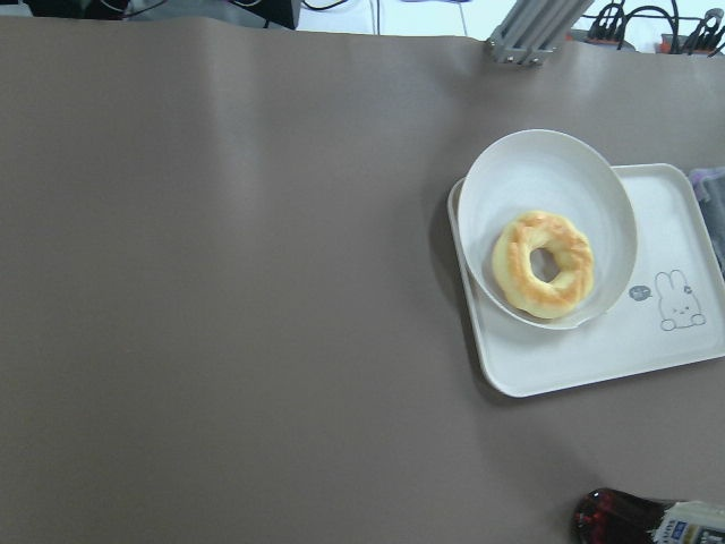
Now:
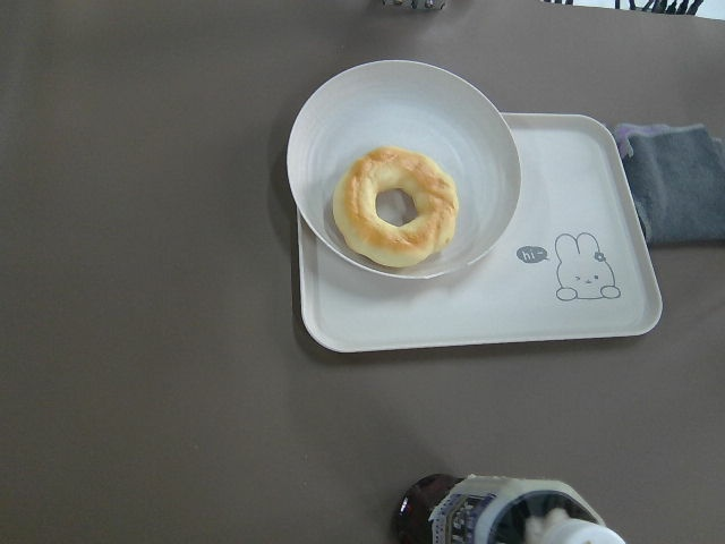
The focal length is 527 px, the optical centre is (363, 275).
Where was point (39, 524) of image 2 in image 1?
out of view
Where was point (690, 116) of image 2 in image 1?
out of view
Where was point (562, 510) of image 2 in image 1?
out of view
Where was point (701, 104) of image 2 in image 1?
out of view
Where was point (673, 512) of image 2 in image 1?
out of view
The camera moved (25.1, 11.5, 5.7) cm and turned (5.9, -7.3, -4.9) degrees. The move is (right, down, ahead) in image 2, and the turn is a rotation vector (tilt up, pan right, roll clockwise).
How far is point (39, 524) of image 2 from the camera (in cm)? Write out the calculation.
In image 1: out of view, so can't triangulate
Depth ≈ 34.0 cm
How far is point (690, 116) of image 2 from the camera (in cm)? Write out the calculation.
In image 1: out of view, so can't triangulate
Depth ≈ 54.3 cm
